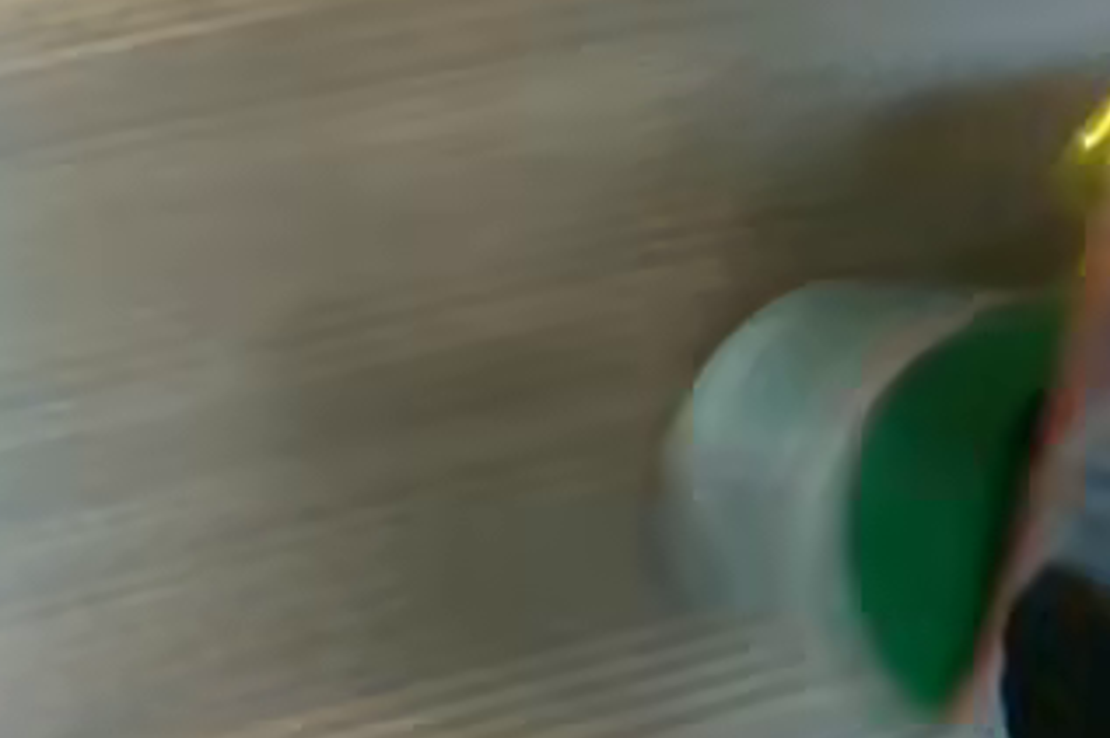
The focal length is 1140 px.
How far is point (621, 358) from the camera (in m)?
0.219
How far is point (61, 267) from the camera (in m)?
0.202
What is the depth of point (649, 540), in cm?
22.0
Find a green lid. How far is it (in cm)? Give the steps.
Position in the image: (940, 484)
Opposite edges: (891, 679), (980, 315)
Size in the image = √((980 − 891)² + (679 − 315)²) = 375 px
Real size ≈ 5.1 cm
Distance = focal length × real size / size in the image = 1140 × 5.1 / 375 = 15.5 cm
